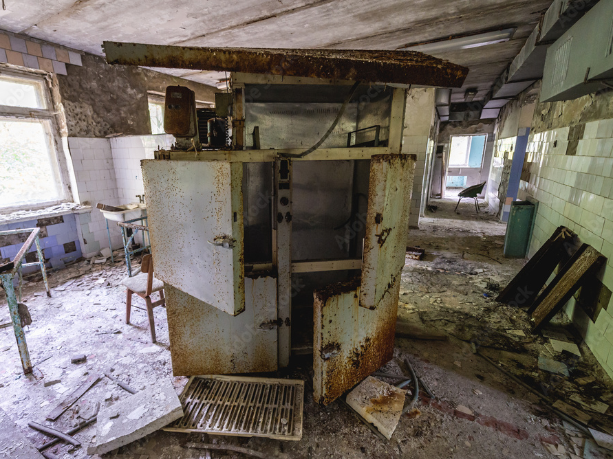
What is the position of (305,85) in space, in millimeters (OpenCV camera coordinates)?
(-15, -1042, 2115)

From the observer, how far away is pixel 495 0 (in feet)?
9.03

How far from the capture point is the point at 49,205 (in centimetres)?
412

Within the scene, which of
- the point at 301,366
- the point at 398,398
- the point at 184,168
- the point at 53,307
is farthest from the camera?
the point at 53,307

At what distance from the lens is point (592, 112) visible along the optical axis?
3.07 meters

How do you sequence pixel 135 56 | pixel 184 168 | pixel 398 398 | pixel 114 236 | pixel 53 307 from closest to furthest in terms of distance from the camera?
pixel 135 56 < pixel 184 168 < pixel 398 398 < pixel 53 307 < pixel 114 236

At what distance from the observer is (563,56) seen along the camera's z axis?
2.76m

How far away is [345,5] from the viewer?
2805mm

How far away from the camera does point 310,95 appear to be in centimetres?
247

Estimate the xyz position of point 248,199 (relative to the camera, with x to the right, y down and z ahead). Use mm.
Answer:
(-519, -264, 2576)

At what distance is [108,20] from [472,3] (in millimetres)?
3707

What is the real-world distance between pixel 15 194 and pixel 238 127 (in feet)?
13.2

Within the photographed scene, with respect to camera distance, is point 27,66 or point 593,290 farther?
point 27,66

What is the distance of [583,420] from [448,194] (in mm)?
10954

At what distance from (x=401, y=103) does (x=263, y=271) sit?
1.42m

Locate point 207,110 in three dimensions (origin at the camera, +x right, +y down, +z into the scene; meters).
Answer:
(-0.98, -1.17, 2.84)

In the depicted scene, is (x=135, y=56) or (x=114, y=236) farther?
(x=114, y=236)

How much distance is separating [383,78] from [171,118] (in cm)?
127

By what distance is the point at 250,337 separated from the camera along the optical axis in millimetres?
2116

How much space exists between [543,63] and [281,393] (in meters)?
5.18

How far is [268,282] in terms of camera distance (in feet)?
6.53

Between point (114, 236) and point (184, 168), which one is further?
point (114, 236)

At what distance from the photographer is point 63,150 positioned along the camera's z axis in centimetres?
413
